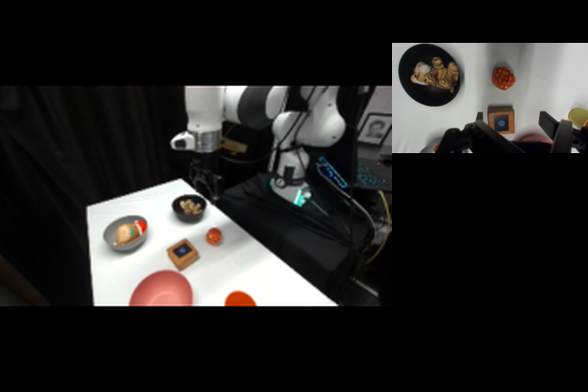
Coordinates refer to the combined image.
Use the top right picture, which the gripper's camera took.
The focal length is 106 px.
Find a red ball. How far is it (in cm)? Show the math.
Location: (503, 78)
Opposite edges: (503, 66), (503, 89)
Size in the image = 89 - 66 = 23 px
Physical size ≈ 6.7 cm
Distance = focal length * physical size / size in the image = 106 * 6.7 / 23 = 30.9 cm
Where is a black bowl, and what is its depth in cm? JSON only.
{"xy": [425, 94], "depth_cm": 34.7}
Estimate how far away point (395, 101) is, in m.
0.387
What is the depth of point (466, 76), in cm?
36.0
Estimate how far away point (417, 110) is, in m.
0.395
